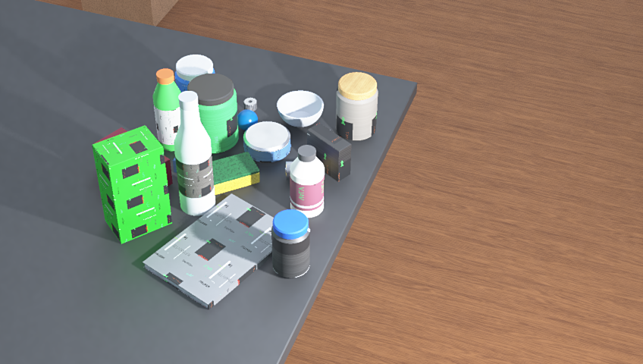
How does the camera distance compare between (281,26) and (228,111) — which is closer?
(228,111)

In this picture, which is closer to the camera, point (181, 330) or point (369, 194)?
point (181, 330)

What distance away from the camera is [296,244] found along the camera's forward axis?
1.64m

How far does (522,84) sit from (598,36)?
37.9 cm

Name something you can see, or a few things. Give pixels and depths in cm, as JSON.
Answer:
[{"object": "bottle", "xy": [166, 108], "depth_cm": 186.6}, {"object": "jar", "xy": [356, 106], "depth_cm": 189.7}]

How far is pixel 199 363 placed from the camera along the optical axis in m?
1.56

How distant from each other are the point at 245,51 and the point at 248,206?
480 millimetres

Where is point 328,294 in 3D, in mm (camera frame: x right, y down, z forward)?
(17, 267, 2506)

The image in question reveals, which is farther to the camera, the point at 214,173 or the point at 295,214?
the point at 214,173

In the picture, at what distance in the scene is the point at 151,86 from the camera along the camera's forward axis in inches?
81.86

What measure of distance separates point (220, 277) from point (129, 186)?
20.5cm

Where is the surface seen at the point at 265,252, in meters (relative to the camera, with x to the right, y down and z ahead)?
(-0.092, 0.114, 1.722)

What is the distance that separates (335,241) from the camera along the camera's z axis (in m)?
1.76

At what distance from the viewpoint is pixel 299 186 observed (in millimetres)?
1758

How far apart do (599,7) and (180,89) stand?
1.95 metres

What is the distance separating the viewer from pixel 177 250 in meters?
1.72

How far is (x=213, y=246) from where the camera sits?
68.18 inches

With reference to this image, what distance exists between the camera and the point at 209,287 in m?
1.66
